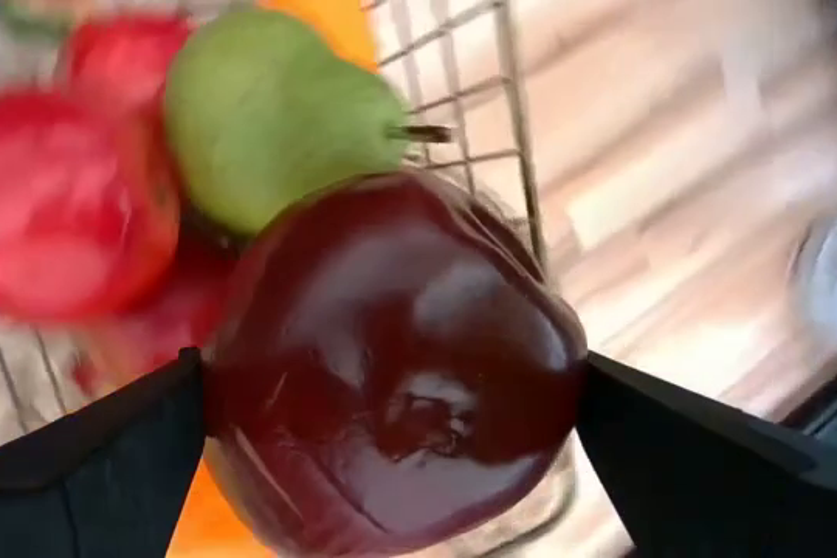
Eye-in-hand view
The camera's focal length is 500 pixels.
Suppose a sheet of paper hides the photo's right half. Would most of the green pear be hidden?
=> no
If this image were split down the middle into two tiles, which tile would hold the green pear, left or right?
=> left
